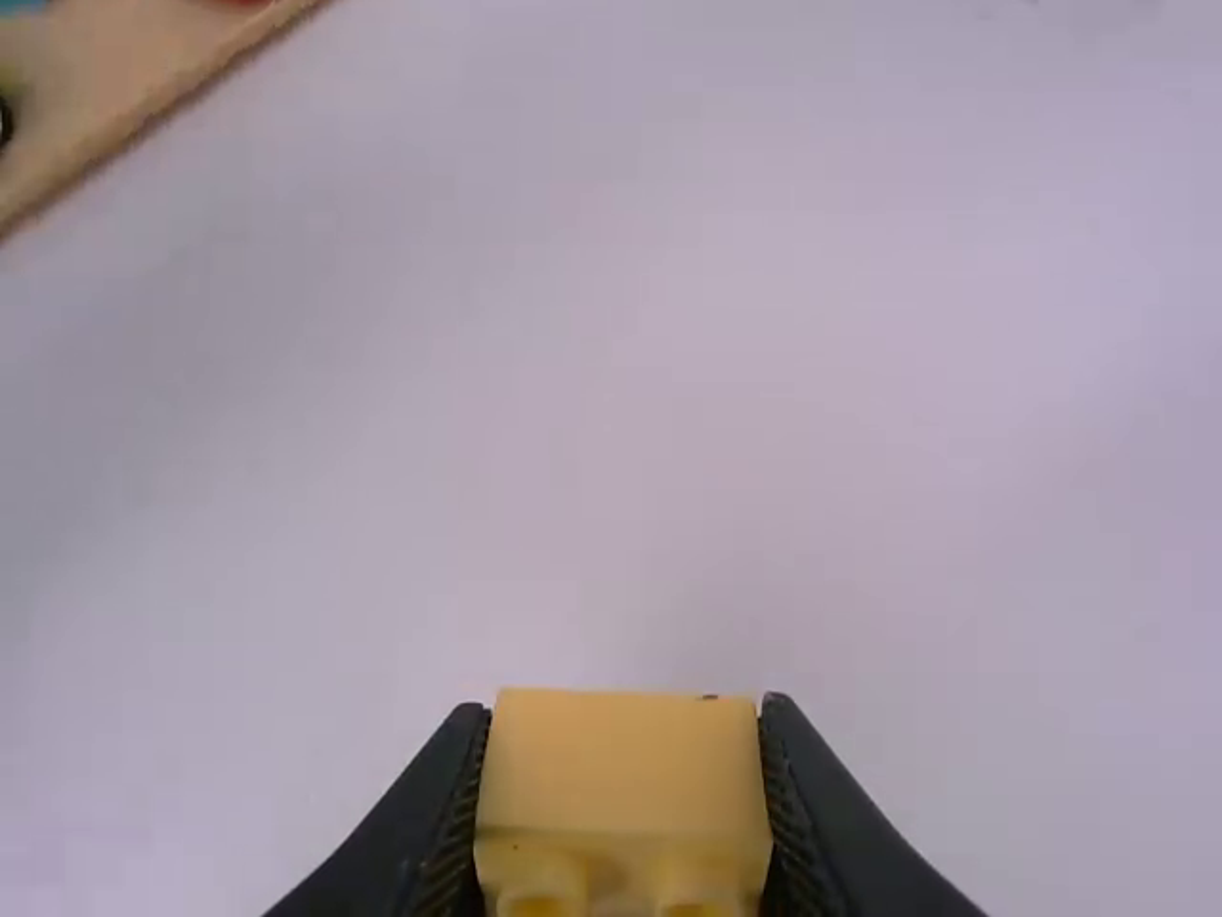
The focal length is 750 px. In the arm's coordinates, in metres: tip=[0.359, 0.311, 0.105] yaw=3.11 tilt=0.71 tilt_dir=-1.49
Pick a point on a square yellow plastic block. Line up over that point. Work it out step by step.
Square yellow plastic block: at (621, 801)
Going straight down, the gripper lands at: (618, 742)
Gap right in the image ~ 0.002 m
Gap up in the image ~ -0.004 m
Image right, in the arm's axes = (cos(yaw), sin(yaw)) = (cos(3.11), sin(3.11)) = (-1.000, 0.032)
Image up, in the arm's axes = (-sin(yaw), cos(yaw)) = (-0.032, -1.000)
Move = gap right * image right + gap up * image up = 0.002 * (-1.000, 0.032) + (-0.004) * (-0.032, -1.000) = (-0.002, 0.004) m
Goal = tip + move = (0.359, 0.311) + (-0.002, 0.004) = (0.357, 0.315) m
Distance to move = sqrt((-0.002)**2 + 0.004**2) = 0.004 m
Lined up before the move (within 0.02 m)? 0.004 < 0.02, so yes
